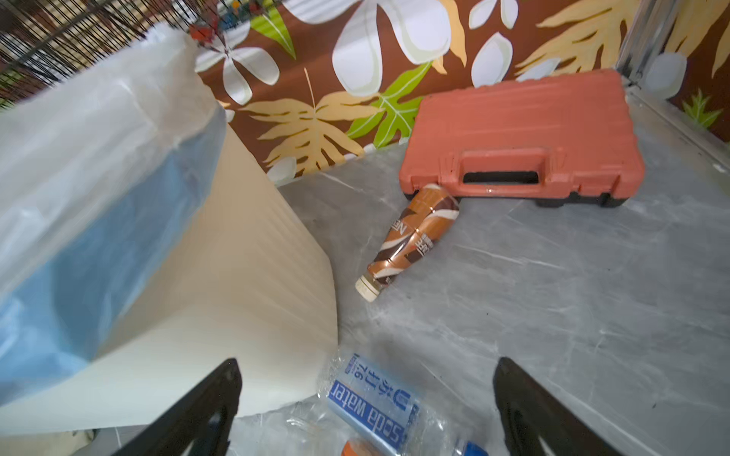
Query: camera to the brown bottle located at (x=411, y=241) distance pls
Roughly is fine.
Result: 31 cm
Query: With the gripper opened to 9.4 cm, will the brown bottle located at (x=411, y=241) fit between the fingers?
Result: yes
